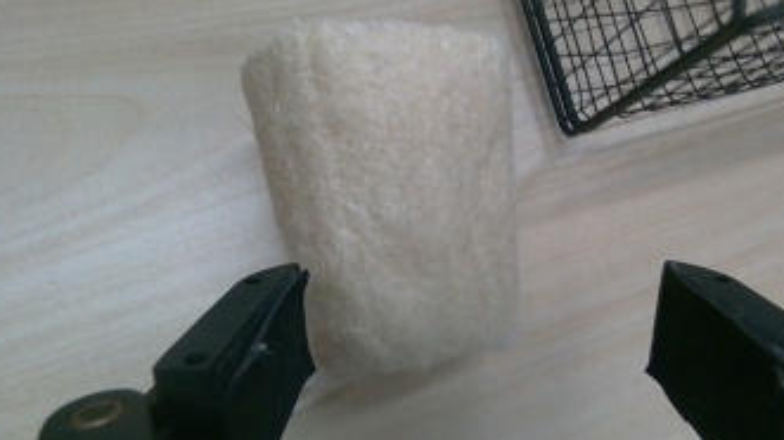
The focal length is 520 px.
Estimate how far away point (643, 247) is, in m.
0.190
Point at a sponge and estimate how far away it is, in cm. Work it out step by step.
Position in the image: (380, 100)
Edge pixels: (367, 24), (416, 370)
Size in pixels = sqrt((416 - 367)^2 + (370 - 24)^2) = 349 px
Actual size: about 7.3 cm
Distance from the camera = focal length * actual size / size in pixels = 520 * 7.3 / 349 = 10.9 cm
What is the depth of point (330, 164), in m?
0.105
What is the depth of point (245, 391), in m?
0.070
